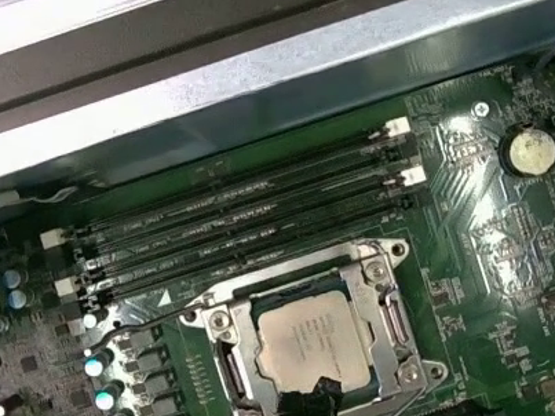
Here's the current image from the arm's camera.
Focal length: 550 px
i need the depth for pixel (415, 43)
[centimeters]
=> 9.0 centimeters
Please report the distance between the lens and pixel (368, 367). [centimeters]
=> 23.2 centimeters
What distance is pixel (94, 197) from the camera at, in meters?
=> 0.238 meters
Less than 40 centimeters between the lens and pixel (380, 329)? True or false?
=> True
